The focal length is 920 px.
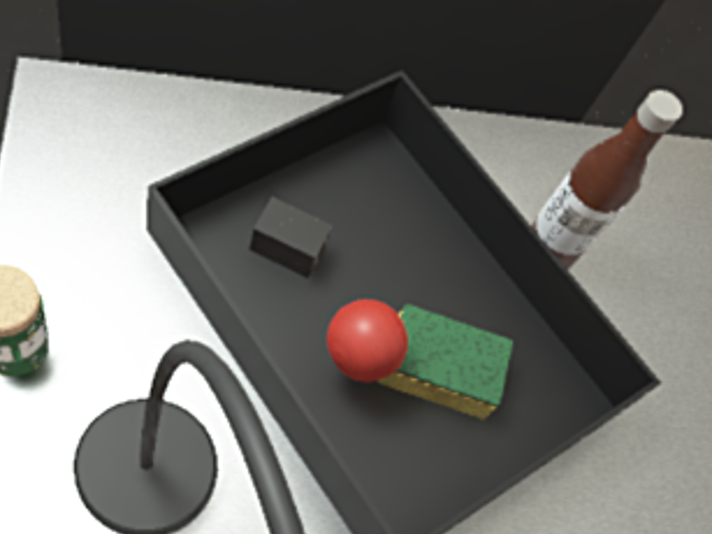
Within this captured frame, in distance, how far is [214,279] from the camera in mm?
806

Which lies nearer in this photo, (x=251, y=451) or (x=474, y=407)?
(x=251, y=451)

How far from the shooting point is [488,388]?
85.2 cm

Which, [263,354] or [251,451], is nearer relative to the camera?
[251,451]

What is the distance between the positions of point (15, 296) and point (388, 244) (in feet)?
1.26

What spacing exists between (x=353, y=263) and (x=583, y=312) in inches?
8.83

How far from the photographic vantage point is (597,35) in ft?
4.60

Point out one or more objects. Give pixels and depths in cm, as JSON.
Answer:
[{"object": "sponge", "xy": [451, 363], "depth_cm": 85.6}, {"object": "block", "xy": [288, 237], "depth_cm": 88.2}, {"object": "jar", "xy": [5, 319], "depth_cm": 72.1}, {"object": "bottle", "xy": [604, 182], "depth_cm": 86.0}]

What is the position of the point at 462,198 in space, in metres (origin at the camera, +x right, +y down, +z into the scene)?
(0.108, -0.069, 0.974)

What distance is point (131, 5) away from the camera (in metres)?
1.32

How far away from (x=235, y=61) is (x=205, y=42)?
0.188 feet

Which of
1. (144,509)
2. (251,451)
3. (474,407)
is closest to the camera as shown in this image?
(251,451)

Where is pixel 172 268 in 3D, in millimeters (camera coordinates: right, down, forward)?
(-177, 1, 884)

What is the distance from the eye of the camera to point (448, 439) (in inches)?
33.86

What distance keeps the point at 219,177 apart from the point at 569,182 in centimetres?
33.1

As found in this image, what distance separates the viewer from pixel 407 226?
0.97m

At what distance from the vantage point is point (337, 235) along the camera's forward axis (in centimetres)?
94.5

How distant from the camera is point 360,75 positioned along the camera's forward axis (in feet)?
4.78
